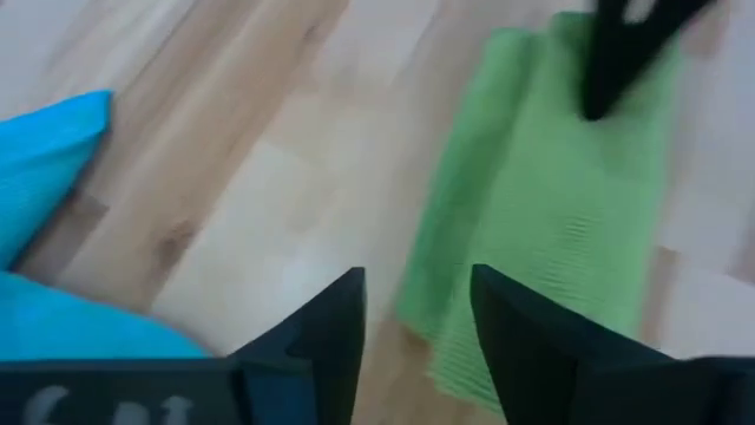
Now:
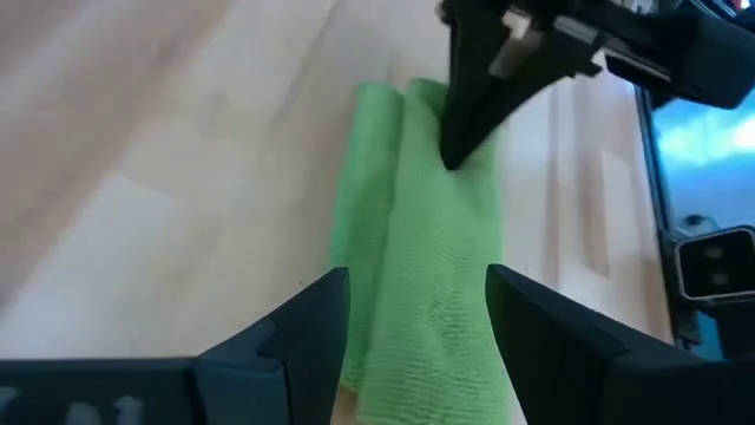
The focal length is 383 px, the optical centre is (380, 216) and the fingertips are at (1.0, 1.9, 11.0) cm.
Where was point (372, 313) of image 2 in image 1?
[461, 270]
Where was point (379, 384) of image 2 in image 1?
[451, 346]
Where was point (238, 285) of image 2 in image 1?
[349, 235]
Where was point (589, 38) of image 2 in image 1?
out of view
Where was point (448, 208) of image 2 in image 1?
[575, 165]
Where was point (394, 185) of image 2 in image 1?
[509, 142]
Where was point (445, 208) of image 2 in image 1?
[569, 165]
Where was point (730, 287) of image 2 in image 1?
out of view
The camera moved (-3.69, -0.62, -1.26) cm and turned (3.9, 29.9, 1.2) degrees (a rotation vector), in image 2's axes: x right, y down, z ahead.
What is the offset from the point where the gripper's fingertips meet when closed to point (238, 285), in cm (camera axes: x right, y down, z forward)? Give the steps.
In image 1: (349, 235)
Lens distortion: small
Corrected for the turn = (349, 235) rotated by (-3.9, -29.9, -1.2) degrees = (116, 272)
Disparity in x = 116 - 238 = -122 px
Pixels from centre = 116 - 380 = -264 px
Depth = (focal length * move right - pixels from centre * move ahead) / disparity = (383 * (-3.69) - (-264) * (-1.26)) / (-122) = (-1413.27 - 332.64) / (-122) = -1745.91 / (-122) = 14.3 cm
Right of the camera = (x - centre x) * depth / focal length = (238 - 380) * 14.3 / 383 = -5.3 cm
Down from the camera = (y - centre y) * depth / focal length = (285 - 216) * 14.3 / 383 = 2.6 cm
From the fingertips = (right, down, depth) - fingertips = (-5.3, 2.6, 14.3) - (1.0, 1.9, 11.0) = (-6.3, 0.7, 3.3) cm
Between the fingers? no
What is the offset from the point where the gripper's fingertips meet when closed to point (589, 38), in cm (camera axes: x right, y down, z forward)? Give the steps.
In image 1: out of view, so can't triangulate
Depth by eye ≈ 16.9 cm
Right of the camera ≈ 9.3 cm
Down from the camera ≈ -8.0 cm
From the fingertips = (right, down, depth) - fingertips = (9.3, -8.0, 16.9) - (1.0, 1.9, 11.0) = (8.3, -9.9, 5.9) cm
Between the fingers? no
